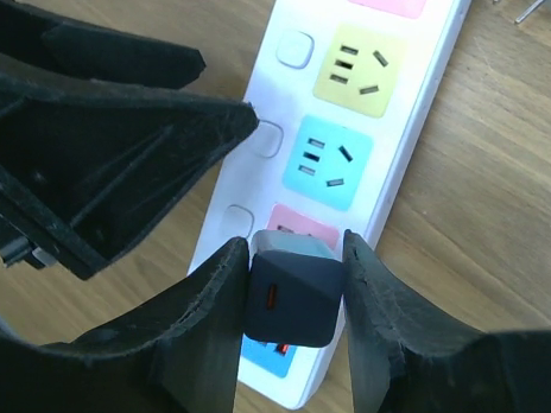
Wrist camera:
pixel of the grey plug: 292,307
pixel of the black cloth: not in frame
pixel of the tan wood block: tan wood block not visible
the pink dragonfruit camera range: not in the image
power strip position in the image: 329,5
